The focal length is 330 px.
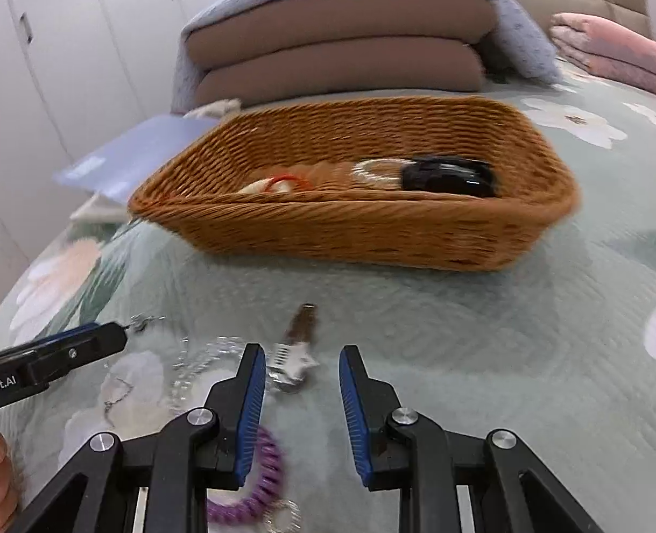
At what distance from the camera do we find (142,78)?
1.104 m

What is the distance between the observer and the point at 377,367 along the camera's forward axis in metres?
0.155

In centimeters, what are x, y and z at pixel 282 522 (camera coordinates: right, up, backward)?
(-1.6, -10.5, -10.5)

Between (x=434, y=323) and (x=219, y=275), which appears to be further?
(x=219, y=275)

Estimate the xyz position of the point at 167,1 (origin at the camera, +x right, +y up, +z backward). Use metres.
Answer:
(-0.753, 1.315, -1.082)

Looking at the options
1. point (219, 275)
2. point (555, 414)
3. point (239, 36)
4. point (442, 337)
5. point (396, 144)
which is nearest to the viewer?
point (555, 414)

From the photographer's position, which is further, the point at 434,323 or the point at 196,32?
the point at 196,32

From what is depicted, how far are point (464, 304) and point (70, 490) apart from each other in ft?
0.614

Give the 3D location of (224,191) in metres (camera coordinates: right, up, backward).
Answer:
(-0.095, 0.070, -0.291)

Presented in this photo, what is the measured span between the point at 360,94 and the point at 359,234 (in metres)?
0.478

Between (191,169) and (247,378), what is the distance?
0.228 meters

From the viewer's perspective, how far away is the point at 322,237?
0.193 meters

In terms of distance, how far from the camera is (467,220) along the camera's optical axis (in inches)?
5.41

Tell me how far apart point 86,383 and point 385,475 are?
208 mm

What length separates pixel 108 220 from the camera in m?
0.348

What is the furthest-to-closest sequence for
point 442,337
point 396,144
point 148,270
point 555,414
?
point 396,144 > point 148,270 > point 442,337 > point 555,414

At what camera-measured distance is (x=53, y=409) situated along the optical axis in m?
0.155

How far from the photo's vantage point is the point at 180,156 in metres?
0.254

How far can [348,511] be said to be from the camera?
0.106m

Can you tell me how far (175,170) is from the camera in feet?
0.814

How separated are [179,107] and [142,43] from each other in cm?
83.2

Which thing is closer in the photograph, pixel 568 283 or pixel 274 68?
pixel 568 283

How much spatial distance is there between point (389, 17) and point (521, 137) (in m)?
0.446
